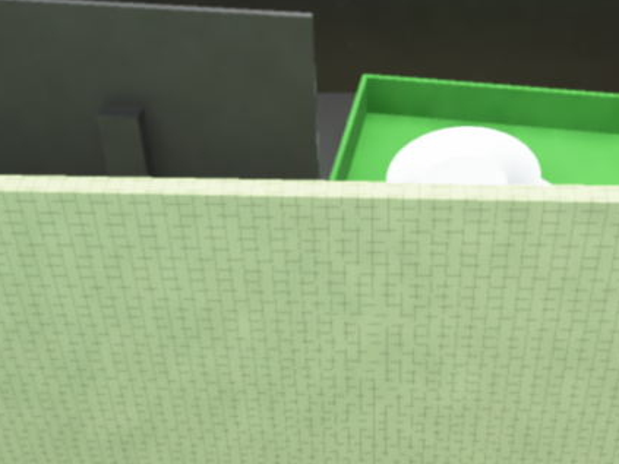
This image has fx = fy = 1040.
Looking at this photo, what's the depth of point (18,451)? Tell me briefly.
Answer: 1.10 m or so.
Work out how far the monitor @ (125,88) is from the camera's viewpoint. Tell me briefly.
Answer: About 1.32 m.
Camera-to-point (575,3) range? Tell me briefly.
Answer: Looks like 1.85 m.
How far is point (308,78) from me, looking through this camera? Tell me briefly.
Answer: Roughly 1.25 m from the viewpoint.
